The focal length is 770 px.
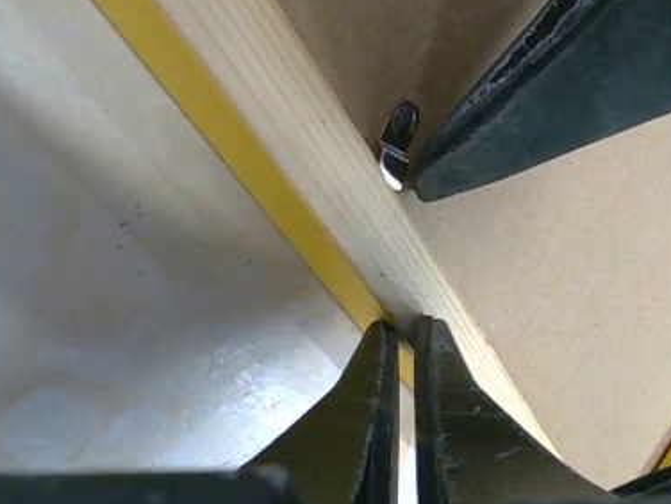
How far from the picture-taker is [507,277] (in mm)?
182

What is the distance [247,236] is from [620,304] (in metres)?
0.127

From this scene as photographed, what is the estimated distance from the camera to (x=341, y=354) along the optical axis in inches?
6.48

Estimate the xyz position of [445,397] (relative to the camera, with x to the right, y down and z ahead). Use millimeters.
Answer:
(14, 19, 100)

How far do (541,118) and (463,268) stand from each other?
0.155 ft

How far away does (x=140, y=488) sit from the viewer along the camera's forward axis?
34 mm

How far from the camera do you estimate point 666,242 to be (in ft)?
0.736

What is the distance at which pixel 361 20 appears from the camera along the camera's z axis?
0.432 feet

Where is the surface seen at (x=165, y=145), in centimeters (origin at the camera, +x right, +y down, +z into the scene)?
(-2.6, -1.7, 12.4)

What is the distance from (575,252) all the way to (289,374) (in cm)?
8.5

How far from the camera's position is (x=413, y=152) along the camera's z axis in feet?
0.488

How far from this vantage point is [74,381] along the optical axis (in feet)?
0.419

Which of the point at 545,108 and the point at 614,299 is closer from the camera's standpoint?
the point at 545,108

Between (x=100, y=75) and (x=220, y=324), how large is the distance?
4.9 cm

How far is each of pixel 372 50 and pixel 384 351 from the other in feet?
0.173

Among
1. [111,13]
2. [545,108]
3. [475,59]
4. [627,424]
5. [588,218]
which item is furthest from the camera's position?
[627,424]

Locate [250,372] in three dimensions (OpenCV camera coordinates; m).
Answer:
(-0.016, 0.023, 0.150)

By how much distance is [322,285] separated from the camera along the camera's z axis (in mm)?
155

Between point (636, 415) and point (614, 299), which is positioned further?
point (636, 415)

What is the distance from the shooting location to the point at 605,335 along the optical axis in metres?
0.219

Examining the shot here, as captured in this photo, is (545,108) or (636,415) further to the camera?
(636,415)

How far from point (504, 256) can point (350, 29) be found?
0.235 feet

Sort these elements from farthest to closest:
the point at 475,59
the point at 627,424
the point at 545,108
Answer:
the point at 627,424, the point at 475,59, the point at 545,108
